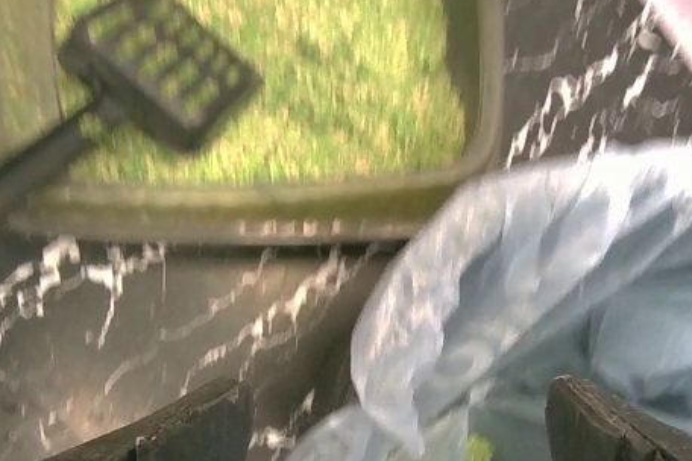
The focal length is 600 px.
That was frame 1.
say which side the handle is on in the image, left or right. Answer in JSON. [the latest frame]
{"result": "left"}
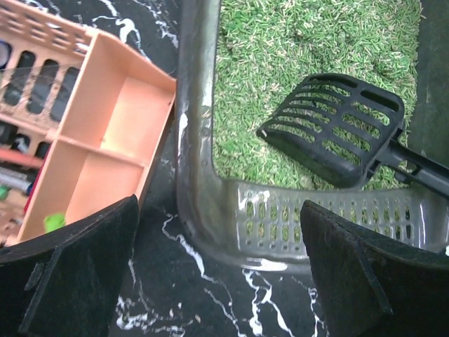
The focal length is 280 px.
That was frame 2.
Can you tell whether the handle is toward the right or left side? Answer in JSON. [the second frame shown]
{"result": "right"}
